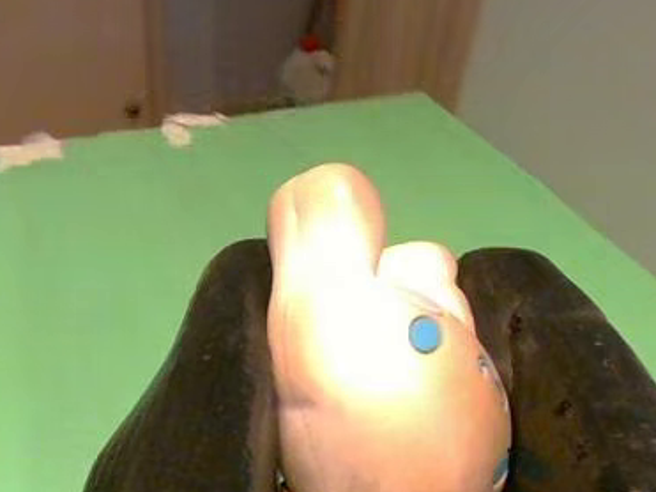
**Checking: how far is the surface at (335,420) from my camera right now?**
around 68 millimeters

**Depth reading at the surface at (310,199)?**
around 89 millimeters

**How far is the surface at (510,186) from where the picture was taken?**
around 525 millimeters

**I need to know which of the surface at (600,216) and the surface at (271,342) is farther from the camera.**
the surface at (600,216)

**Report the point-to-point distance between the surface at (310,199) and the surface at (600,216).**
around 437 millimeters

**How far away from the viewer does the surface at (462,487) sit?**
around 69 millimeters

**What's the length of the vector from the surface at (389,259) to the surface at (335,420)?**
around 21 millimeters

